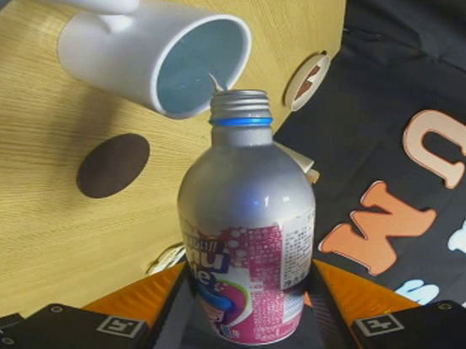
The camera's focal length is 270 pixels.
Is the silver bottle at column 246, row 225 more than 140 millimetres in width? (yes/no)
No.
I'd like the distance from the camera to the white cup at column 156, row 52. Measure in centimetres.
Approx. 12.3 centimetres.
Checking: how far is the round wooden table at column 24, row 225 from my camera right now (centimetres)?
Approx. 18.7 centimetres.
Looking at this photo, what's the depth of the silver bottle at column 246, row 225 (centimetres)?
Approx. 10.7 centimetres.
